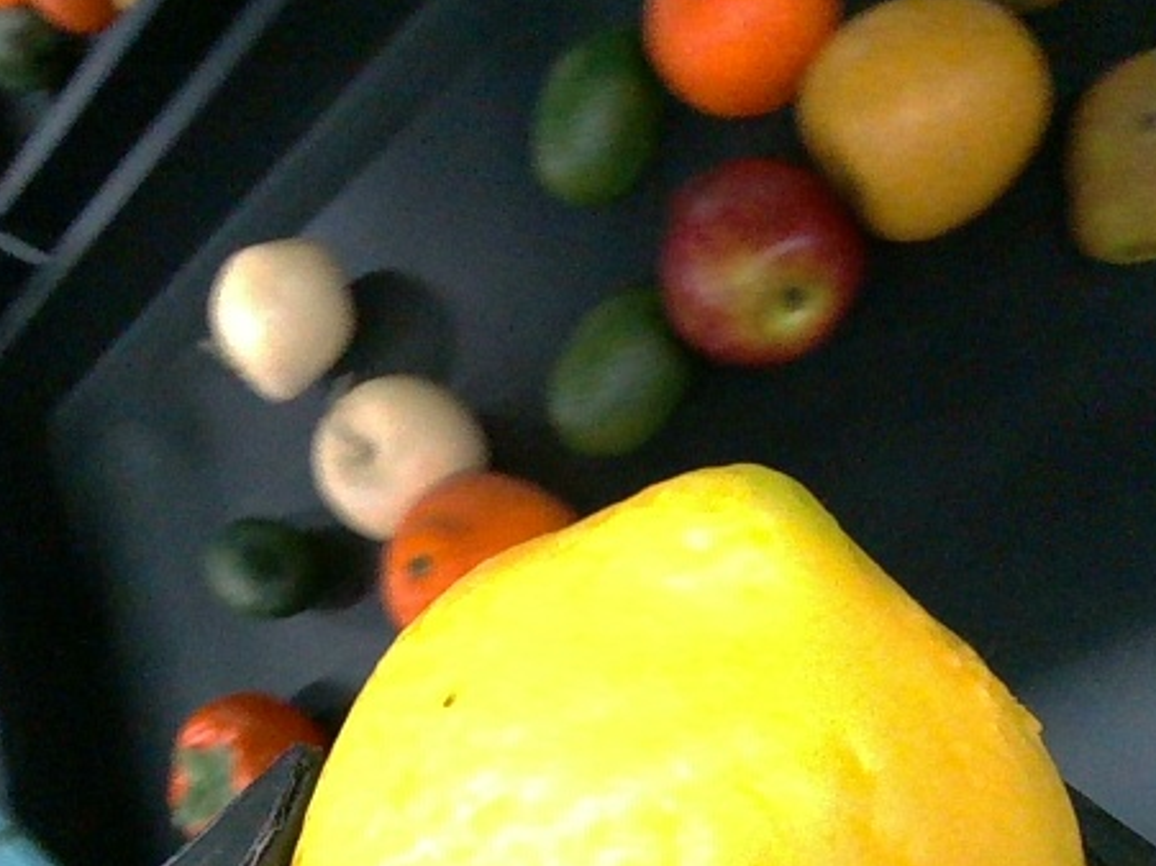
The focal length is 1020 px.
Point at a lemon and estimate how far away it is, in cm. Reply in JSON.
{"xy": [688, 828], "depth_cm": 6.3}
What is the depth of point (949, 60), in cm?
36.2
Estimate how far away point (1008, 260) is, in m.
0.40
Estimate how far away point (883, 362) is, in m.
0.43
